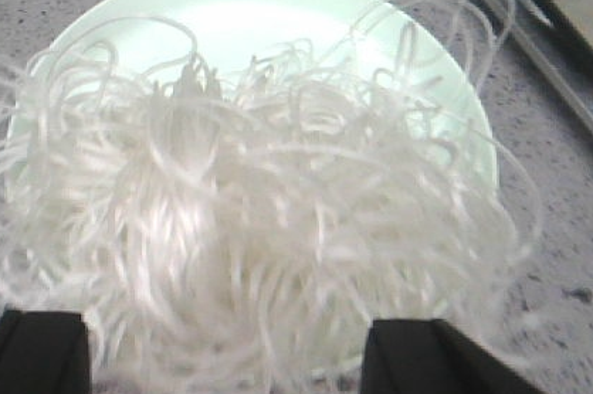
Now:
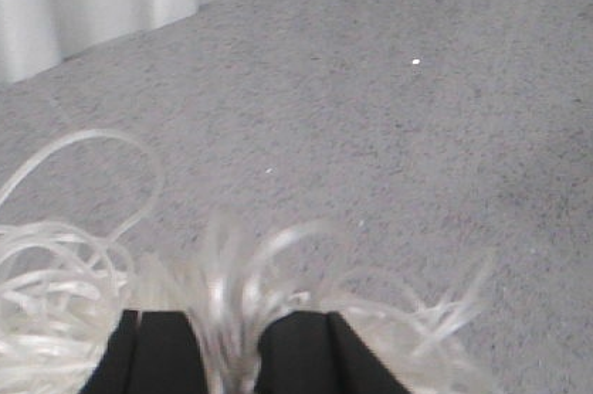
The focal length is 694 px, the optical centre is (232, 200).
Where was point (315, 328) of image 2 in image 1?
on the gripper
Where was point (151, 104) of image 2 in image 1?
out of view
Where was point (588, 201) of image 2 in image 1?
out of view
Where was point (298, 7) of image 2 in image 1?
out of view
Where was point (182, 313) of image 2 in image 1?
on the gripper
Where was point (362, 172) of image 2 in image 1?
out of view
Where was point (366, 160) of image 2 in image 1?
out of view
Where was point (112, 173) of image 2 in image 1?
out of view
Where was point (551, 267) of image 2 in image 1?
out of view
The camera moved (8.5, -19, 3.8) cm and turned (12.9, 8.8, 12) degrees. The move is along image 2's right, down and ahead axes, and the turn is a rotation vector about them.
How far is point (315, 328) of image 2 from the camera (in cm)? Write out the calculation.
Same point in image 1: it moves with the camera, so can't triangulate
Estimated depth ≈ 11.2 cm
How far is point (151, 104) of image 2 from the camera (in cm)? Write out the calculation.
Same point in image 1: out of view, so can't triangulate
Estimated depth ≈ 53.9 cm
